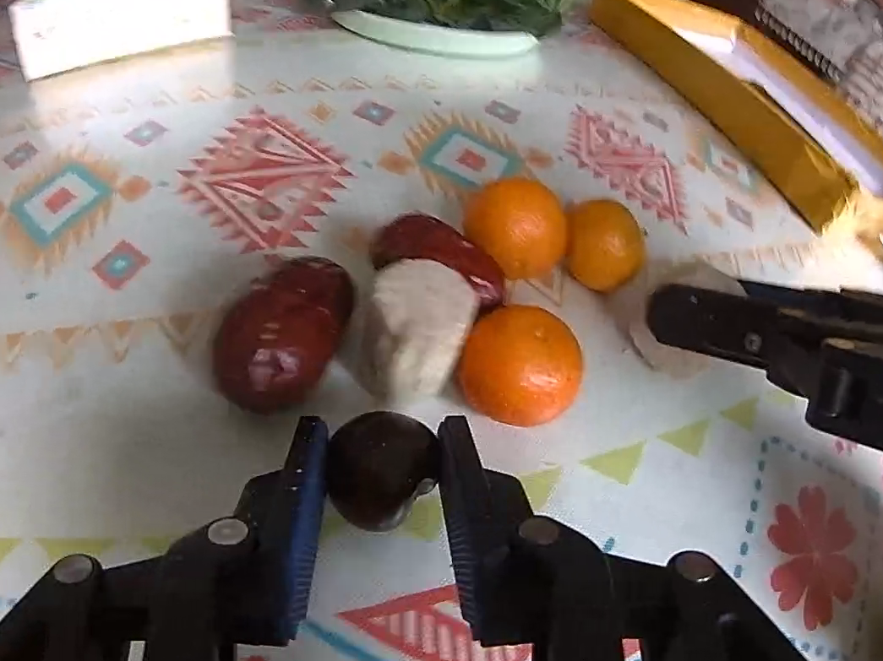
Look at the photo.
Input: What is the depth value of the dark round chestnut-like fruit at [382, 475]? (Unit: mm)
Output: 112 mm.
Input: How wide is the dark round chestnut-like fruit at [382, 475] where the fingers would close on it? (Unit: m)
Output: 0.029 m.
